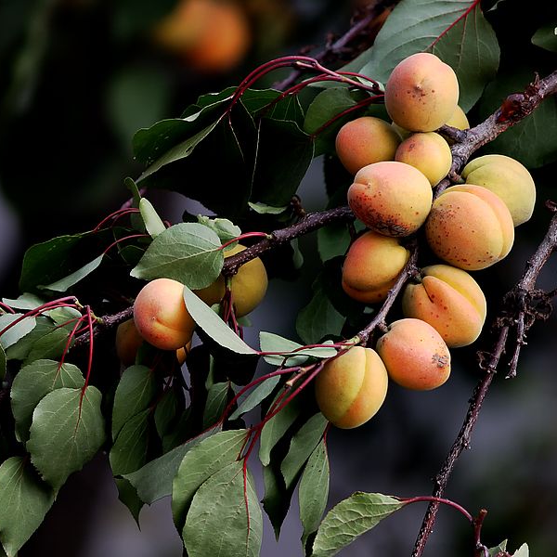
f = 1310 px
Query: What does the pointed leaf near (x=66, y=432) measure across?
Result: about 3.5 cm
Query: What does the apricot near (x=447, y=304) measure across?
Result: about 4.2 cm
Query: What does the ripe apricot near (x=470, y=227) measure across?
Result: about 4.3 cm
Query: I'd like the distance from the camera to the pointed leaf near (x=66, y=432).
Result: about 64.5 cm
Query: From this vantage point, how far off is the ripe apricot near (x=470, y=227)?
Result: about 62.6 cm
